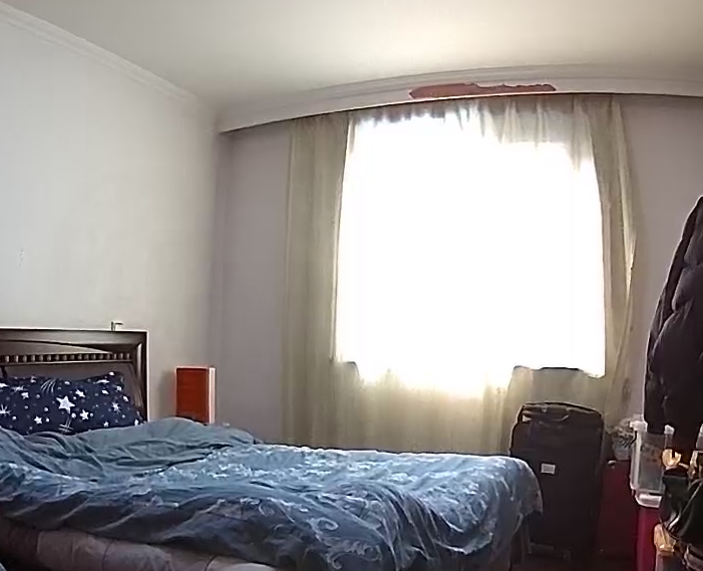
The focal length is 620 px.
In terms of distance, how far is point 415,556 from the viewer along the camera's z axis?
3.067 ft

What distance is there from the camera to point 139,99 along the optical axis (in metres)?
3.41

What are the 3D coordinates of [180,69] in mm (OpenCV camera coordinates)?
(-1008, -1333, 3450)

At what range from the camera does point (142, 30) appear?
2923 mm

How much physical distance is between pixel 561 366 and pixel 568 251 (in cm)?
62.0

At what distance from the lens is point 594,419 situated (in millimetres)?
2786

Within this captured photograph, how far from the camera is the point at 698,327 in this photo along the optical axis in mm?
1513

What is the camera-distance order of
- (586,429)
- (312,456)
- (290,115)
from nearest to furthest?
(312,456)
(586,429)
(290,115)

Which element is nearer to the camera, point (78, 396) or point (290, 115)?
point (78, 396)

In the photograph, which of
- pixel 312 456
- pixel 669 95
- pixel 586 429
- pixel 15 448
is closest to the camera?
pixel 15 448

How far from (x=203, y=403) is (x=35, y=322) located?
1.10 m

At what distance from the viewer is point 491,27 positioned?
2866 millimetres

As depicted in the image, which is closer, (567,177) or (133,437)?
(133,437)

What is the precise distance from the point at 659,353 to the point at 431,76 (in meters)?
2.42

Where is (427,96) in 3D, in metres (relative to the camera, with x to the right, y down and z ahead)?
(0.437, -1.134, 3.519)

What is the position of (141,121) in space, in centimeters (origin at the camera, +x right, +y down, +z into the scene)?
(-121.9, -101.2, 342.1)

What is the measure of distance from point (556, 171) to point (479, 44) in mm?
808

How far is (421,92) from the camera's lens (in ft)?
11.59

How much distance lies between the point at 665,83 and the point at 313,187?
2.18m

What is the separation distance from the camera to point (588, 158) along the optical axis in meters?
3.19

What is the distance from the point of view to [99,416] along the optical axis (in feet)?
8.03

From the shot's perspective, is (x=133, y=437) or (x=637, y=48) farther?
(x=637, y=48)

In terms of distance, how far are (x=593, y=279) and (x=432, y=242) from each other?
2.995 feet
